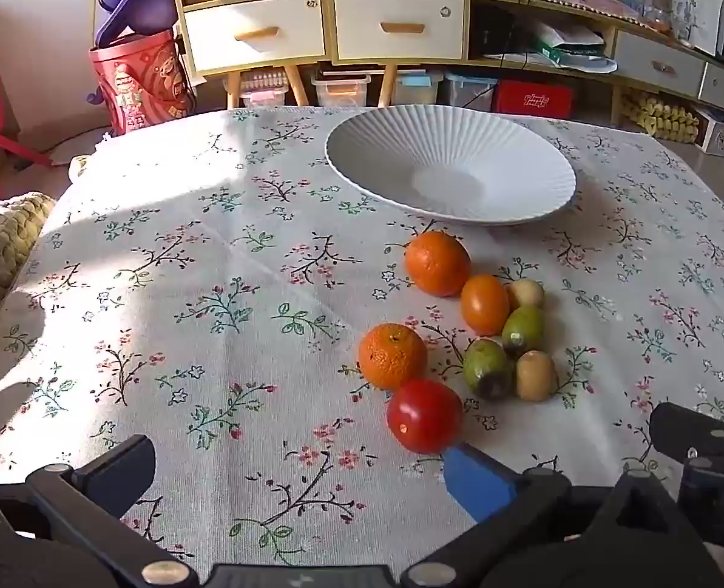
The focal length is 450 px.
- Between pixel x=290, y=258 and pixel x=0, y=22, how far is it (centimeters)?
- 164.3 centimetres
- Which is nearer to us in this shot, pixel x=0, y=22 or pixel x=451, y=219?
- pixel x=451, y=219
- From the camera's point of view, is pixel x=302, y=505 or pixel x=290, y=258 farther away?
- pixel x=290, y=258
- how far is it pixel x=533, y=90 to pixel x=681, y=307
[centimeters]
- 125.0 centimetres
- How far apart, point to point, are pixel x=451, y=219 and pixel x=513, y=540 (centimeters)?
- 23.7 centimetres
- Please tell me the depth of pixel x=533, y=90 as seen from the camera. [centimeters]
- 130.3 centimetres
- please estimate depth for pixel x=513, y=540
[centimeters]
- 6.8 centimetres
